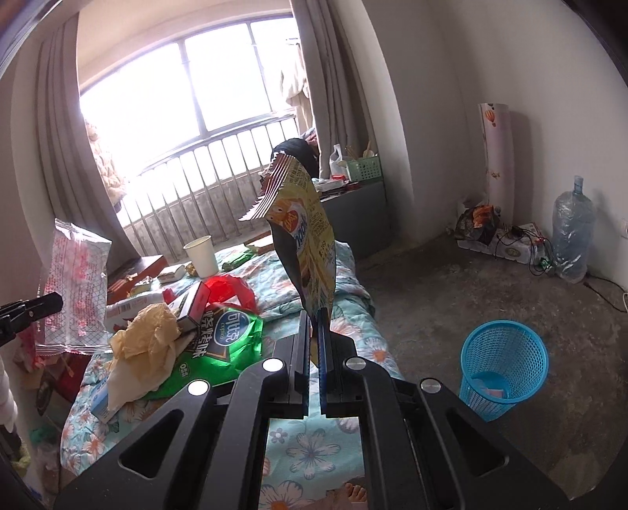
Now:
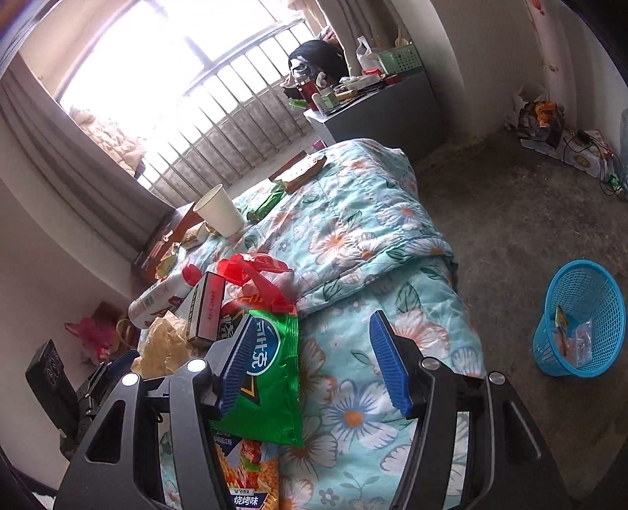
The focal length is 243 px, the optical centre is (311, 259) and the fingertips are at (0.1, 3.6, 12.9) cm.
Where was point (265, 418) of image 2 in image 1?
[232, 369]
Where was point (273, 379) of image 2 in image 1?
[243, 344]
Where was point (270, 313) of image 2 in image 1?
[244, 311]
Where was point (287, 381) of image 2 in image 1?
[253, 345]
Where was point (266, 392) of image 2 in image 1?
[236, 353]
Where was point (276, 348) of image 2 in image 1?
[247, 328]
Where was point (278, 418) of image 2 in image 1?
[242, 369]
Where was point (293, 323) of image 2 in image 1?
[259, 318]
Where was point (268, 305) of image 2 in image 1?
[242, 306]
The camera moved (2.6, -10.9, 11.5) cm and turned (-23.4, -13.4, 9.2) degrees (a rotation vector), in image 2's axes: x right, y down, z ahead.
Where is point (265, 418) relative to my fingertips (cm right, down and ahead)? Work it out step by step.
Match in image 1: (232, 369)
Lens distortion: too large to triangulate
Depth ≈ 16.7 cm
Right of the camera ≈ -3.8 cm
Down from the camera ≈ 13.2 cm
From the fingertips = (right, down, depth) − fingertips = (-3.8, 13.2, 16.7) − (0.1, 3.6, 12.9) = (-3.9, 9.6, 3.8) cm
Would the fingertips close on that exact spot? no
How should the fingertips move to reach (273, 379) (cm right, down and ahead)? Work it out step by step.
Match in image 1: (243, 344)
Lens distortion: large, but it has little effect on this depth
With the camera's turn undone = (243, 344) rotated by (23.4, 13.4, -9.2) degrees = (310, 245)
Parallax in y = 245 − 379 = -134 px
Pixels from centre = 245 − 259 = -14 px
Depth = (focal length × move down − pixels from centre × move ahead) / parallax = (243 × (-10.9) − (-14) × 11.5) / (-134) = (-2648.7 − (-161)) / (-134) = -2487.7 / (-134) = 18.6 cm
Right of the camera ≈ -3.2 cm
Down from the camera ≈ 10.2 cm
From the fingertips = (right, down, depth) − fingertips = (-3.2, 10.2, 18.6) − (0.1, 3.6, 12.9) = (-3.3, 6.6, 5.7) cm
Would the fingertips close on that exact spot? no
